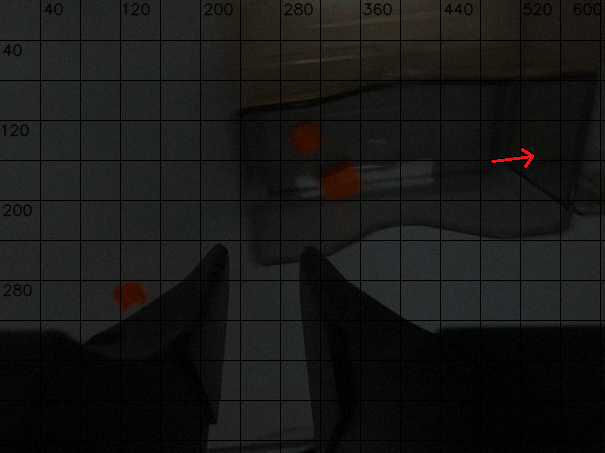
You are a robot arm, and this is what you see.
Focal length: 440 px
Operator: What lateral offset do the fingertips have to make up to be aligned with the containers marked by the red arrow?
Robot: 14.7cm to the right.
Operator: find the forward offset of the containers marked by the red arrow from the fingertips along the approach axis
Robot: 8.8cm.
